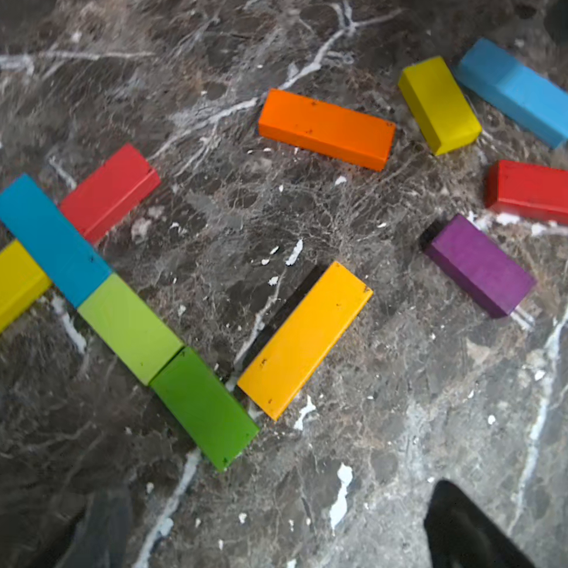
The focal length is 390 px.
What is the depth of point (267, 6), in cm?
30.9
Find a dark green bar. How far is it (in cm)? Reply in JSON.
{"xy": [205, 406], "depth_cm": 21.6}
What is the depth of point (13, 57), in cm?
29.7
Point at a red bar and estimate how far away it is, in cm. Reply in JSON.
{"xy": [111, 193], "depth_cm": 25.1}
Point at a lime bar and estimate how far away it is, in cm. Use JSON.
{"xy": [128, 328], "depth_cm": 22.9}
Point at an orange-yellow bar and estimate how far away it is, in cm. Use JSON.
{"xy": [305, 339], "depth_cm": 22.5}
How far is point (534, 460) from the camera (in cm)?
22.1
